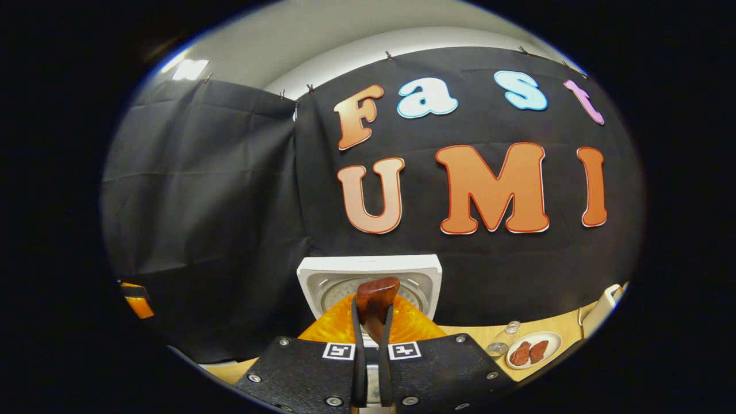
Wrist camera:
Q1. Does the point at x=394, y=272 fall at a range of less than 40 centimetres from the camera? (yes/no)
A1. Yes.

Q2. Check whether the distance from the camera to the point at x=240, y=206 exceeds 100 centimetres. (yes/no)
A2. No.

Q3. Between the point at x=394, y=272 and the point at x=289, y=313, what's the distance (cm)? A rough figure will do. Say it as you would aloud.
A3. Eighty-five centimetres.

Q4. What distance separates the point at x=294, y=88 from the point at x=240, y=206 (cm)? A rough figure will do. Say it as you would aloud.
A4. Ninety-eight centimetres.

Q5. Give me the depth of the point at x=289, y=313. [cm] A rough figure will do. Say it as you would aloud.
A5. Seventy-five centimetres.

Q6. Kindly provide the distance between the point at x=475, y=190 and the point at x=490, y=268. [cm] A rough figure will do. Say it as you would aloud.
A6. Twenty-nine centimetres.

